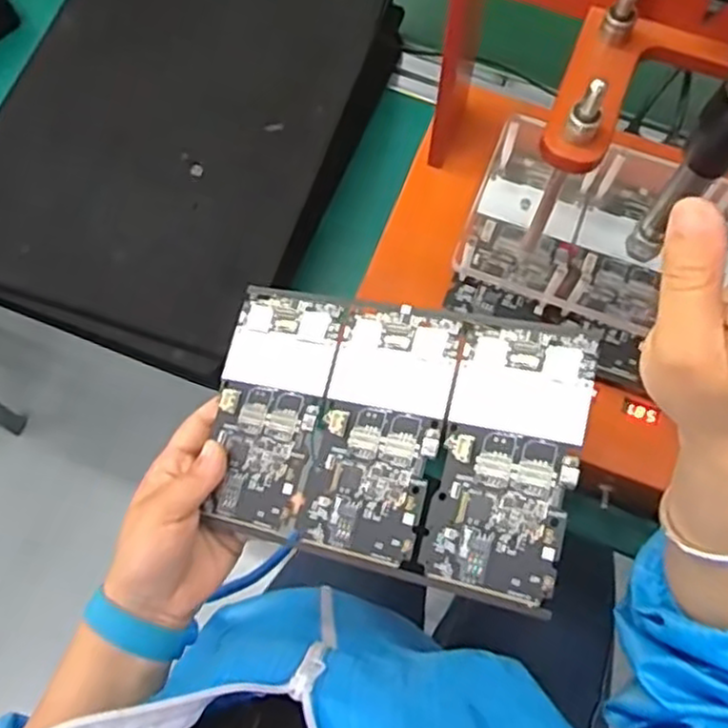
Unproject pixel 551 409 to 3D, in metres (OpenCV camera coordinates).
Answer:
(0.093, 0.023, 0.356)

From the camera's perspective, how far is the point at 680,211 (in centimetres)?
23.5

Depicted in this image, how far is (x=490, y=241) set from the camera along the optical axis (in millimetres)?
484

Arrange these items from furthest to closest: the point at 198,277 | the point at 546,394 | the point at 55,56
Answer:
the point at 55,56
the point at 198,277
the point at 546,394

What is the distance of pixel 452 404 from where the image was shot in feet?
1.228

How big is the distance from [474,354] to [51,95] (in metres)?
0.385

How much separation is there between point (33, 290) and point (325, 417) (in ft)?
0.832

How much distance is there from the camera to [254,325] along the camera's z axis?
42.6cm

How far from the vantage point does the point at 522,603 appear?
0.337 meters

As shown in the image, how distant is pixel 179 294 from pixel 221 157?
119mm

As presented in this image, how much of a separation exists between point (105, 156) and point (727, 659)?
1.632 ft

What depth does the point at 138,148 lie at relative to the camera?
1.736 feet

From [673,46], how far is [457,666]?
1.038 feet

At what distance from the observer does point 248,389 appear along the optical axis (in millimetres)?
417

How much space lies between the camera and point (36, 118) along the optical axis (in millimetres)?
530

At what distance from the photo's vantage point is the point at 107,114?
0.533 metres

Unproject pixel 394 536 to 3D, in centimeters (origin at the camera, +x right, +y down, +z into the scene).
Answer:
(1.5, 8.8, 36.5)

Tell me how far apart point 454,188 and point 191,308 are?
20.6 cm

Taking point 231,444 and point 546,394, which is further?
point 231,444

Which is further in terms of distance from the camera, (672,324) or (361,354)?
(361,354)

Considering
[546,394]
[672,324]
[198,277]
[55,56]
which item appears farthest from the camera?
[55,56]

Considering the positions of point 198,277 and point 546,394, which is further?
point 198,277

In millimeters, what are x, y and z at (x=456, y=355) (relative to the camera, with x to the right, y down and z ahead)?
(49, -4, 380)
